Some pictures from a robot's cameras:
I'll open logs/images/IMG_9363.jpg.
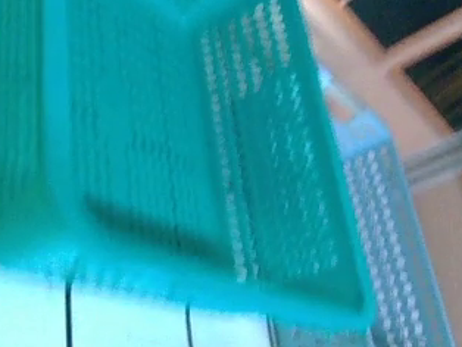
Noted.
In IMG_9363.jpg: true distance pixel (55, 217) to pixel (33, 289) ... 12 cm
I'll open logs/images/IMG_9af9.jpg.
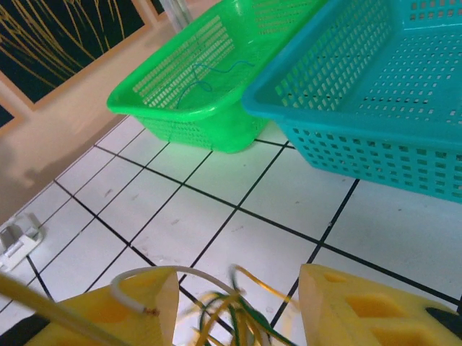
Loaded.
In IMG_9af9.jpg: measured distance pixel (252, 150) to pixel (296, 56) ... 13 cm
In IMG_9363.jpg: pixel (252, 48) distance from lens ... 51 cm
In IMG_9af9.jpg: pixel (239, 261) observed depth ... 27 cm
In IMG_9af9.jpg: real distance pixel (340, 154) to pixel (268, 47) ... 38 cm
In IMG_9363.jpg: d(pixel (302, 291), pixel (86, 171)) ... 17 cm
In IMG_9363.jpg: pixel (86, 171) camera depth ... 37 cm
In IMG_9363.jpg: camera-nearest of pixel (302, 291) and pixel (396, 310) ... pixel (302, 291)
